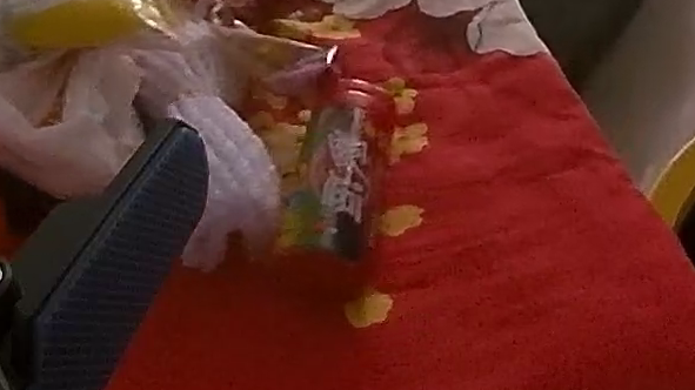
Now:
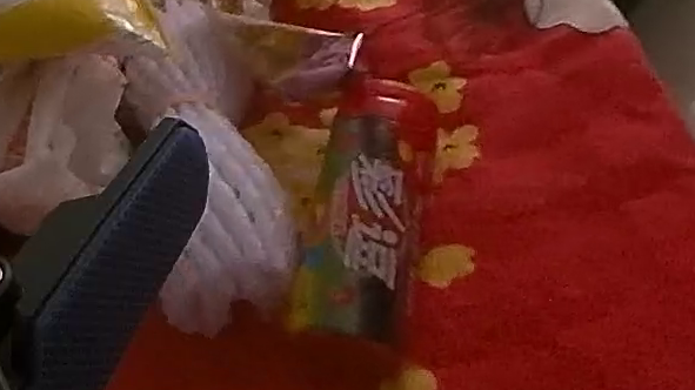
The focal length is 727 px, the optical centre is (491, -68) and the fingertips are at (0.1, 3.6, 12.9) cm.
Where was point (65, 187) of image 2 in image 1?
[97, 145]
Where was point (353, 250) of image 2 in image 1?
[329, 194]
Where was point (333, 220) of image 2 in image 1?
[313, 174]
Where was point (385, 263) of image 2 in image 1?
[353, 204]
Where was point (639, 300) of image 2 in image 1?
[556, 243]
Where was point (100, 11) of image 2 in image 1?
[132, 10]
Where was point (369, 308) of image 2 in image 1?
[342, 235]
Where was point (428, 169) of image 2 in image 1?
[387, 149]
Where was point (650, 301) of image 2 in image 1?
[566, 244]
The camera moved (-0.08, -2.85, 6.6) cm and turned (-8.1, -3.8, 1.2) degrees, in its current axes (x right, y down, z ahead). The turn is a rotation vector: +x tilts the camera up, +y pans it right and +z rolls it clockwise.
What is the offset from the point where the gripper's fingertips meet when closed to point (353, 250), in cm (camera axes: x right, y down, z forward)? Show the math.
In image 1: (329, 194)
Lens distortion: large, but it mostly cancels out here
Corrected for the turn = (329, 194) rotated by (8.1, 3.8, -1.2) degrees = (388, 83)
Shift in y = 83 - 250 = -167 px
Pixels from centre = 83 - (-68) = 151 px
Depth = (focal length * move down - pixels from centre * move ahead) / shift = (727 * (-2.85) - 151 * 6.6) / (-167) = (-2071.95 - 996.6) / (-167) = -3068.55 / (-167) = 18.4 cm
Right of the camera ~ -3.8 cm
Down from the camera ~ 8.8 cm
Offset = (right, down, depth) - fingertips = (-3.8, 8.8, 18.4) - (0.1, 3.6, 12.9) = (-3.9, 5.2, 5.5) cm
Between the fingers? no
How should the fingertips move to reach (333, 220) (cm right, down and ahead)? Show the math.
In image 1: (313, 174)
Lens distortion: large, but it mostly cancels out here
Corrected for the turn = (313, 174) rotated by (8.1, 3.8, -1.2) degrees = (373, 65)
Shift in y = 65 - 220 = -155 px
Pixels from centre = 65 - (-68) = 133 px
Depth = (focal length * move down - pixels from centre * move ahead) / shift = (727 * (-2.85) - 133 * 6.6) / (-155) = (-2071.95 - 877.8) / (-155) = -2949.75 / (-155) = 19.0 cm
Right of the camera ~ -4.5 cm
Down from the camera ~ 8.1 cm
Offset = (right, down, depth) - fingertips = (-4.5, 8.1, 19.0) - (0.1, 3.6, 12.9) = (-4.6, 4.5, 6.1) cm
Between the fingers? no
